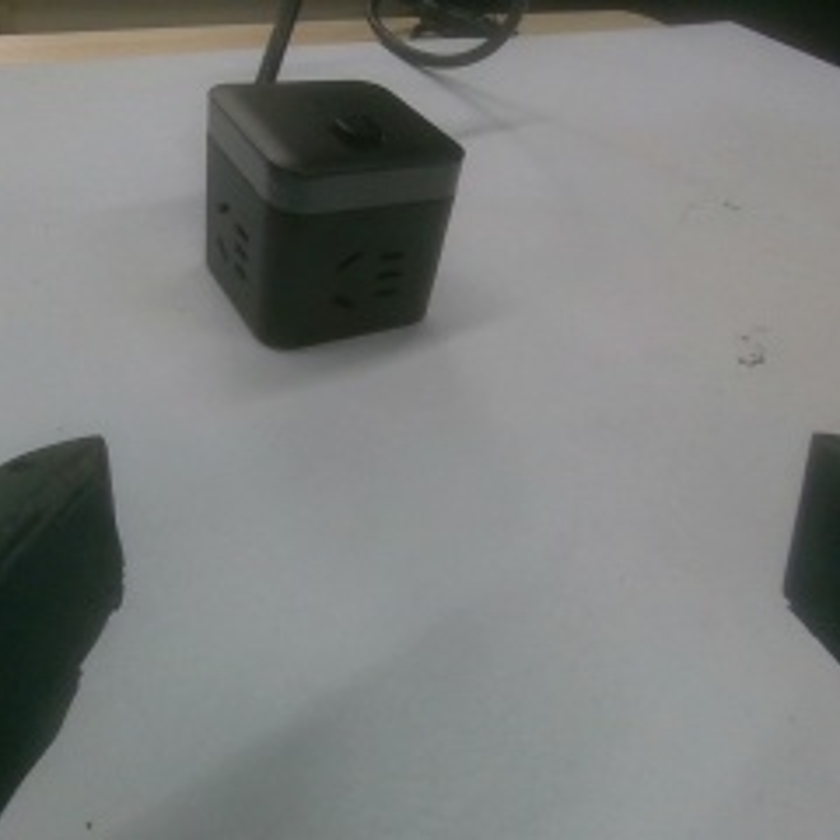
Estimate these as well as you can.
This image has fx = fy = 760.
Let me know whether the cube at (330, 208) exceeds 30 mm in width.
yes
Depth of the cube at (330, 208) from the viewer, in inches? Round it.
Depth: 8 in.
